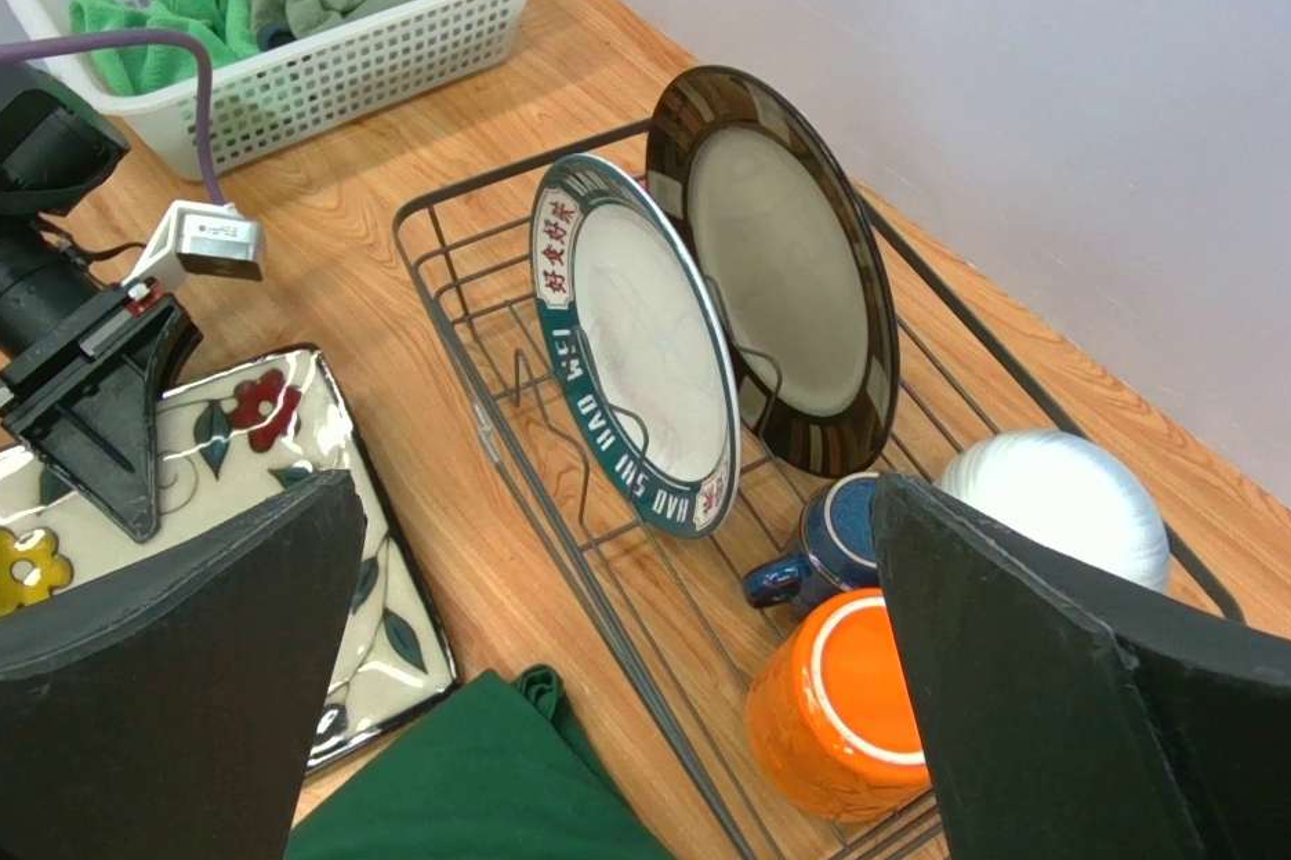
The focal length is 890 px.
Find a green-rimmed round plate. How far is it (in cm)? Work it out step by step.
Location: (628, 322)
Edge pixels: (560, 159), (710, 531)
Size in pixels = sqrt((710 - 560)^2 + (531 - 159)^2) = 401 px
Physical size: about 19.5 cm
Depth = focal length * physical size / size in pixels = 890 * 19.5 / 401 = 43.3 cm
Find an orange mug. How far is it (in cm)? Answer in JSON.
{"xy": [826, 715], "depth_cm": 35.9}
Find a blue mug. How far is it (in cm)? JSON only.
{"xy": [826, 566], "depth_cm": 41.7}
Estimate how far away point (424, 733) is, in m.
0.431
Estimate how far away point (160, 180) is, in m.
0.639
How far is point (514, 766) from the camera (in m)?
0.420
